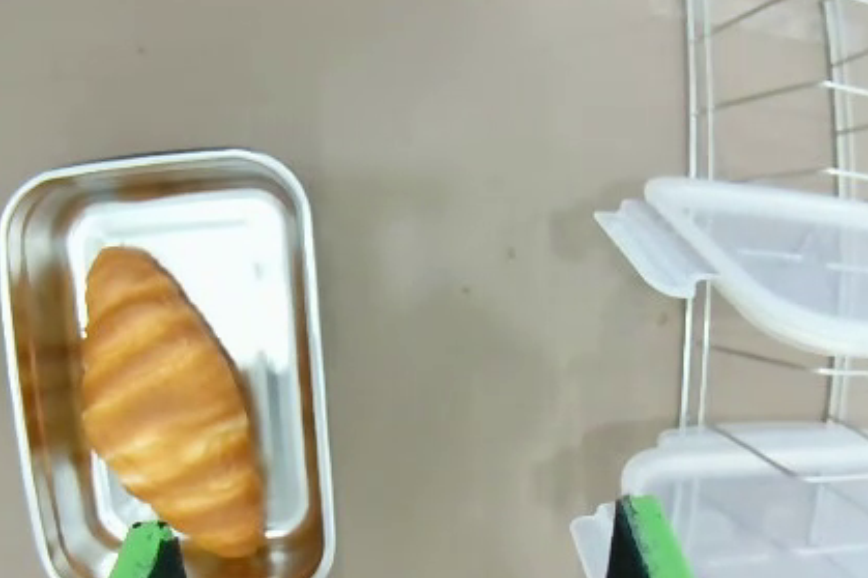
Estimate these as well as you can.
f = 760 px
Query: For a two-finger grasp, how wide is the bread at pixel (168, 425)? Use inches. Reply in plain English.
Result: The true width of the bread at pixel (168, 425) is 2.7 inches.
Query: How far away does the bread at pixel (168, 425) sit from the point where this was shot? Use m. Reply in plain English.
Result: Measured from the camera, the bread at pixel (168, 425) is 0.296 metres away.
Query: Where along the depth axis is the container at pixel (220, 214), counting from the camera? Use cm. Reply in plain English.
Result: The camera sees the container at pixel (220, 214) at a depth of 32.6 centimetres.
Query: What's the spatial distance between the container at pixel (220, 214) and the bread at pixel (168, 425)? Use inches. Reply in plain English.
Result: A straight line from the container at pixel (220, 214) to the bread at pixel (168, 425) would be 3.8 inches long.
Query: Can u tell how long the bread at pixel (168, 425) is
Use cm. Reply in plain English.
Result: Judging from the image, the bread at pixel (168, 425) is about 13.5 centimetres long.
